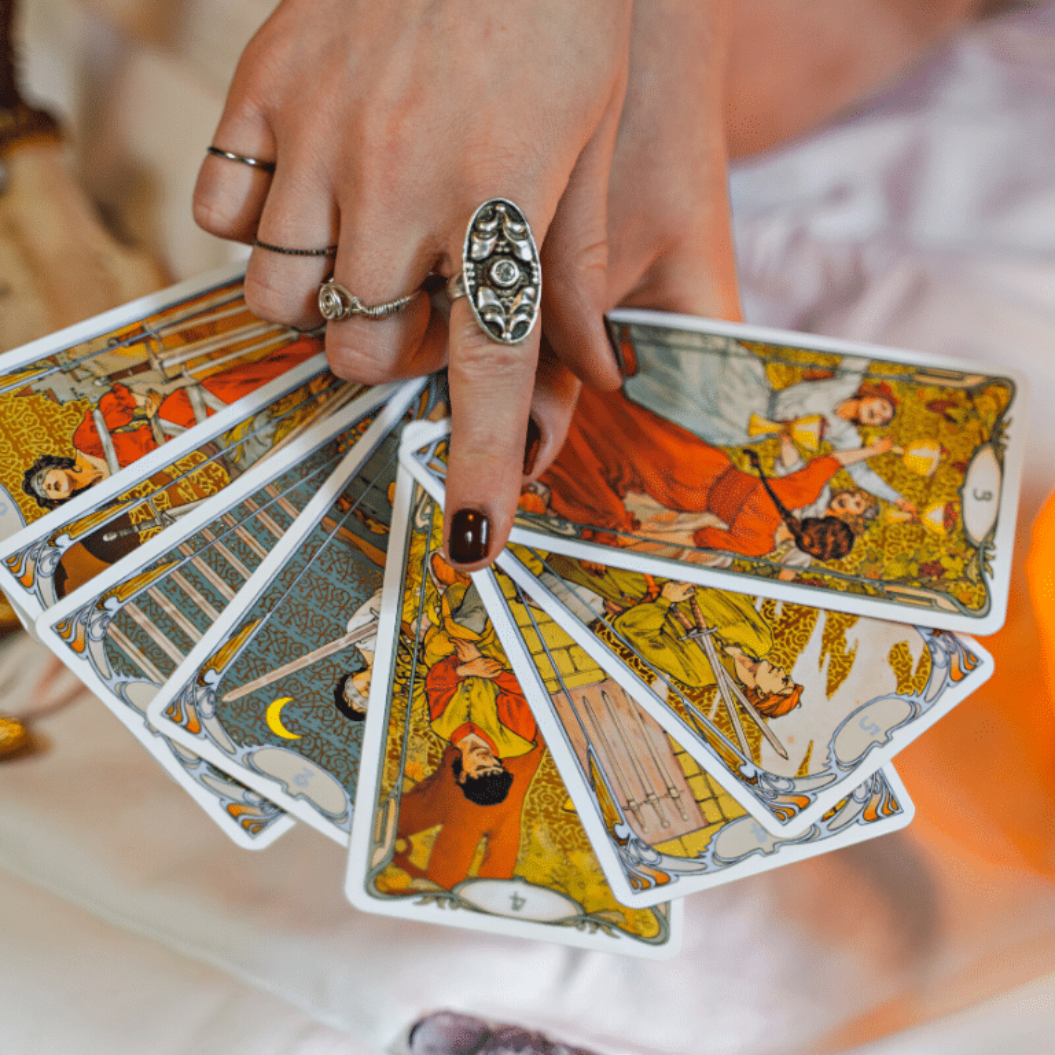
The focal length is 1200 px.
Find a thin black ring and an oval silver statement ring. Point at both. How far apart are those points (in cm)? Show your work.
Thin black ring: at (296, 250), depth ≈ 23.8 cm
Oval silver statement ring: at (500, 272), depth ≈ 21.6 cm
Difference across the image ≈ 4.2 cm
Depth difference = 23.8 - 21.6 = 2.2 cm
Straight-line distance = √(difference across the image² + depth difference²) = √(4.2² + 2.2²) = 4.7 cm
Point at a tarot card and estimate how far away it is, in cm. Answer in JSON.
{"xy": [750, 669], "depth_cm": 24.2}
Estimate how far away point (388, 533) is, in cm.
25.0
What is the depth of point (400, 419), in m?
0.259
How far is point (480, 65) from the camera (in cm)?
22.4
